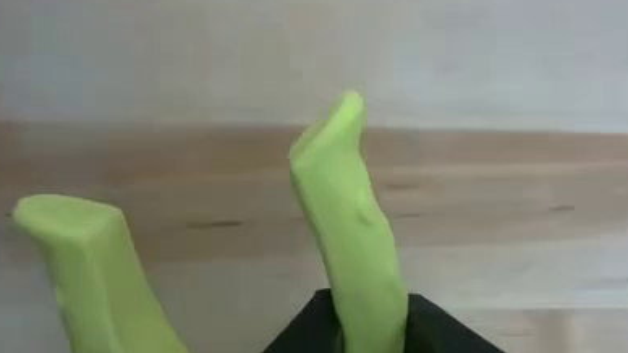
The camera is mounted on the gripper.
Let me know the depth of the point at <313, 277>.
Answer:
around 13.3 cm
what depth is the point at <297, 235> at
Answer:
around 13.1 cm
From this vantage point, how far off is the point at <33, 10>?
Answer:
around 11.8 cm
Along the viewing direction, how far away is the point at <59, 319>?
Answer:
around 13.4 cm
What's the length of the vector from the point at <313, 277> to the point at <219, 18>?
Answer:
around 6.6 cm
